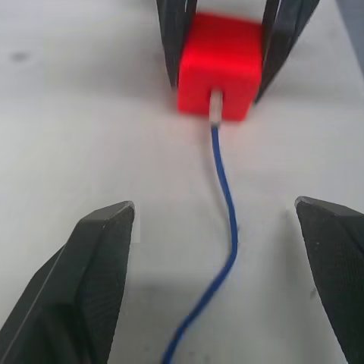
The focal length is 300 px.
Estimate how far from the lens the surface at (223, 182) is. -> The surface at (223, 182) has a depth from the camera of 11.3 cm.
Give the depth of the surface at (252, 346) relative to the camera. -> From the look of it, the surface at (252, 346) is 8.9 cm from the camera.
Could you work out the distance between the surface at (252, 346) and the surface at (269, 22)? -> A string stretched from the surface at (252, 346) to the surface at (269, 22) would measure 11.0 cm.
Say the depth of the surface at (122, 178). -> The surface at (122, 178) sits 11.3 cm from the camera.
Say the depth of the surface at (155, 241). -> From the lens, the surface at (155, 241) is about 10.2 cm away.
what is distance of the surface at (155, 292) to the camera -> The distance between the lens and the surface at (155, 292) is 9.4 cm.
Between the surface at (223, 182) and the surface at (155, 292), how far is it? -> As the crow flies, the surface at (155, 292) to the surface at (223, 182) is 4.6 cm.
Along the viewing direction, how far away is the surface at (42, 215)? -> The camera's distance to the surface at (42, 215) comes out to 10.3 cm.
